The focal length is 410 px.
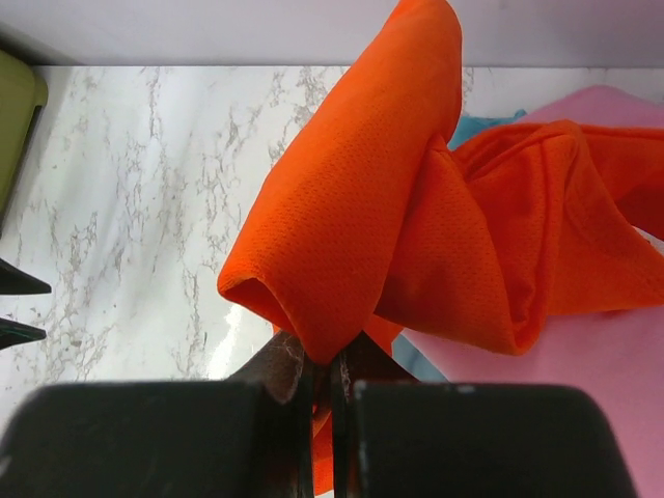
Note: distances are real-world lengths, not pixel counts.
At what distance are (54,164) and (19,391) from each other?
0.357m

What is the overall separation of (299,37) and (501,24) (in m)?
0.190

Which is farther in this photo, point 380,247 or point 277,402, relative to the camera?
point 380,247

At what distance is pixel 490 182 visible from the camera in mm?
164

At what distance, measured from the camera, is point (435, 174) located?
0.389ft

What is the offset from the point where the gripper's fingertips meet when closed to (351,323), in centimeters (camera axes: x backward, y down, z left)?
(5.4, -0.4, -0.7)

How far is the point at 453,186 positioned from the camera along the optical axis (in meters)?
0.117

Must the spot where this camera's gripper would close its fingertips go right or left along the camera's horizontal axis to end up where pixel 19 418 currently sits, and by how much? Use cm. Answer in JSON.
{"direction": "left", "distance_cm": 2.3}

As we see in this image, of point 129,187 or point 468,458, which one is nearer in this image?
point 468,458

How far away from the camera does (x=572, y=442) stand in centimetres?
3.0

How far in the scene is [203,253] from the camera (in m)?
0.470

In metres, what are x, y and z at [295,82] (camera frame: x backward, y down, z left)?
(-0.445, -0.184, 0.039)

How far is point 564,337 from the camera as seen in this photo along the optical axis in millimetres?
202

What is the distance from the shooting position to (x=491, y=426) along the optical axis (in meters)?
0.031

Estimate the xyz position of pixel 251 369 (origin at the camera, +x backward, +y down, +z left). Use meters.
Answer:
(-0.084, 0.025, 0.016)

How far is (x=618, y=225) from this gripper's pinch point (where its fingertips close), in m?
0.130

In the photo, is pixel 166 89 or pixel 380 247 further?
pixel 166 89

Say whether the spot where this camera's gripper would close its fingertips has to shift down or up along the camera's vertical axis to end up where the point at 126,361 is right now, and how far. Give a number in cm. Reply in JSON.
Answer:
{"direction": "down", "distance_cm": 11.9}

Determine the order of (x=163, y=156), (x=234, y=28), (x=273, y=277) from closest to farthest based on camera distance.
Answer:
(x=273, y=277) < (x=234, y=28) < (x=163, y=156)

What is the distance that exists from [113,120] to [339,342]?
0.629m

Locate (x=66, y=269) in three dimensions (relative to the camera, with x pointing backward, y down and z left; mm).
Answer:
(-593, 28, 389)

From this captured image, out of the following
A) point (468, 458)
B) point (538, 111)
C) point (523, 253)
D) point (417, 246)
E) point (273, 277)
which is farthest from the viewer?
point (538, 111)

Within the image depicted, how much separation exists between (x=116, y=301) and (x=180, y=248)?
12.8 centimetres

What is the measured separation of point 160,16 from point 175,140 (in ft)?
0.472

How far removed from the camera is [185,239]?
0.489m

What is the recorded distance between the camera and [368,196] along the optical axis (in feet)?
0.334

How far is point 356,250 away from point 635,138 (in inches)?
6.27
